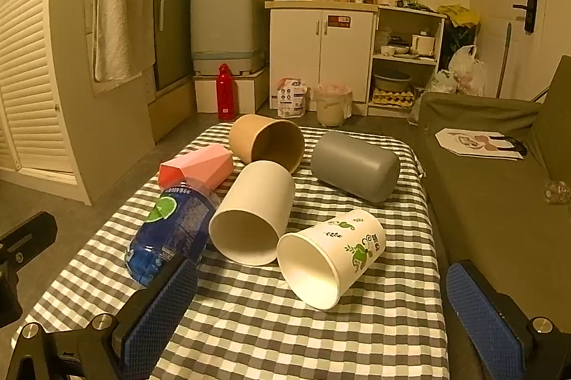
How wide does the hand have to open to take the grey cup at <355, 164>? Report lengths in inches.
2.7 in
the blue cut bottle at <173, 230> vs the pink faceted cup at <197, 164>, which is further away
The pink faceted cup
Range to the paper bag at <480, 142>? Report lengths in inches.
41.4 in
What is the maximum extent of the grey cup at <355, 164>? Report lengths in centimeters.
11.4 cm
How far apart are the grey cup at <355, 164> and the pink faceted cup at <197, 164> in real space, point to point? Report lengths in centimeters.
19.4 cm
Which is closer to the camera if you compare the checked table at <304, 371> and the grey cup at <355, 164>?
The checked table
